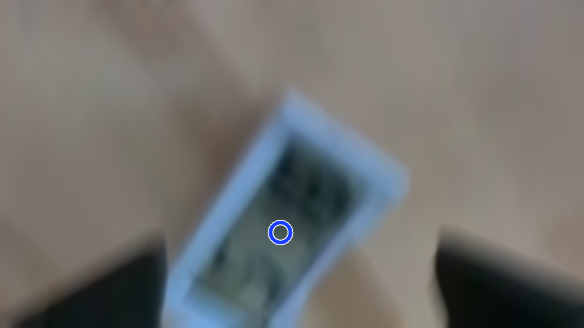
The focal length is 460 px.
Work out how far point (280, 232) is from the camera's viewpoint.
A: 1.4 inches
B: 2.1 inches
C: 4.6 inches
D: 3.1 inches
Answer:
C: 4.6 inches
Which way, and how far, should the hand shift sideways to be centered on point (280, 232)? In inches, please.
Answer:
Left 0.3 inches
